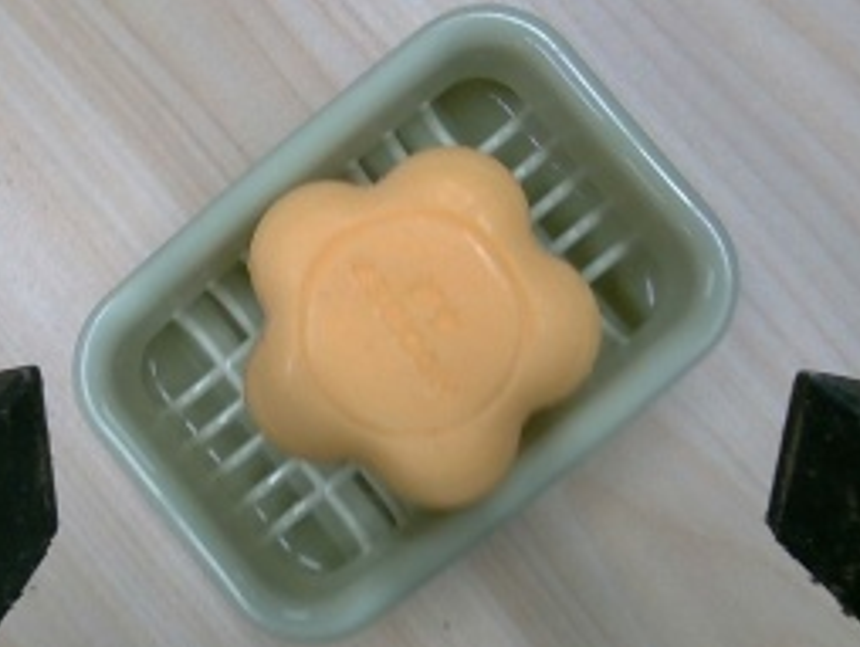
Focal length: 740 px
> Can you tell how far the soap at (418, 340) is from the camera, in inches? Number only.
4.8
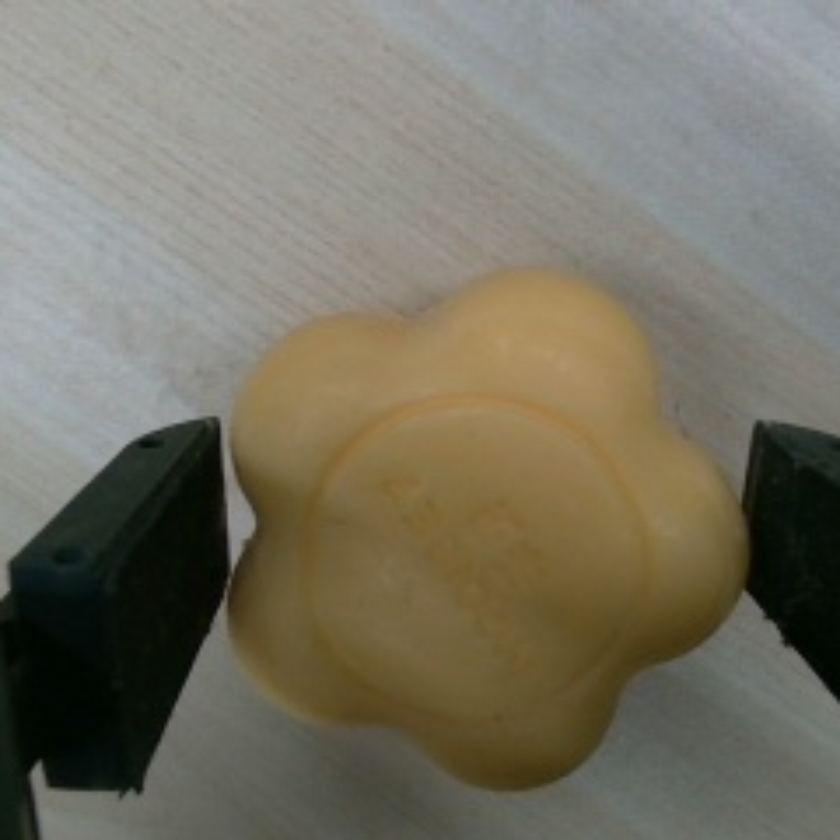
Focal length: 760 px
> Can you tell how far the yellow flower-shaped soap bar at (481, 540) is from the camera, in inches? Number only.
3.0
